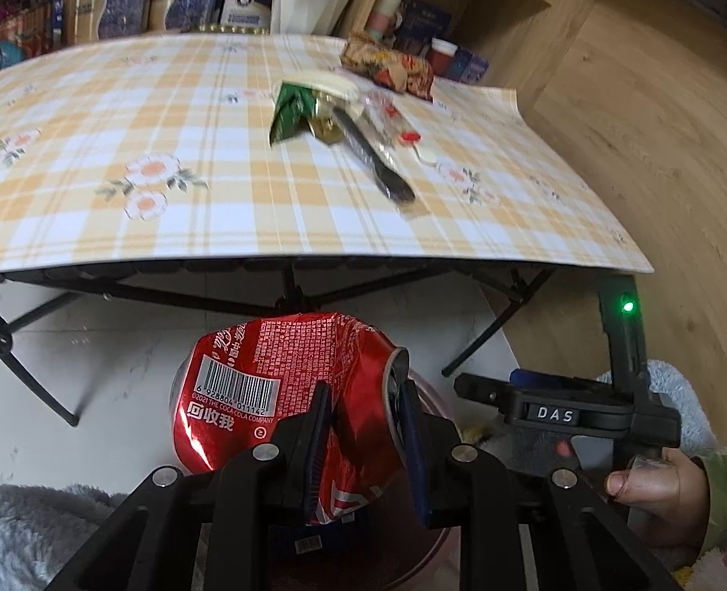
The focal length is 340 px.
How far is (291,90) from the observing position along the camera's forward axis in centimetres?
23.1

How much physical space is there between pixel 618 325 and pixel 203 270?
9.57 inches

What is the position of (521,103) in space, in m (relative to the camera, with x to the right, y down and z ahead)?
(0.434, -0.529, 0.744)

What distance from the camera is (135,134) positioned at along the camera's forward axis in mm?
200

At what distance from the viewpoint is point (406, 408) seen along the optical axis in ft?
0.338

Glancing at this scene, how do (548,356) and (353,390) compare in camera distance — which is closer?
(353,390)

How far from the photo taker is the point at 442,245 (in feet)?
0.757

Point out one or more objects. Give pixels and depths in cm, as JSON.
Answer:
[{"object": "crushed red can", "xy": [278, 404], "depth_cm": 13.6}]

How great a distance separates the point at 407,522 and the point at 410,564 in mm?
85

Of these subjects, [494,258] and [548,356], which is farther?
[548,356]

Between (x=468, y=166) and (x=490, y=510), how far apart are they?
1.161 feet

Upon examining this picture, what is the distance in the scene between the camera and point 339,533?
0.315 m

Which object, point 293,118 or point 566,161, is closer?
point 293,118

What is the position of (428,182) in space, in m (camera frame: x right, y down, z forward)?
(0.058, -0.100, 0.284)

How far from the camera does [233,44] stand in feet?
1.353

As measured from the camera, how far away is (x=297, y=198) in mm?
209

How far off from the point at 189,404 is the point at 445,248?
185 millimetres

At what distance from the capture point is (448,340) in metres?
0.858
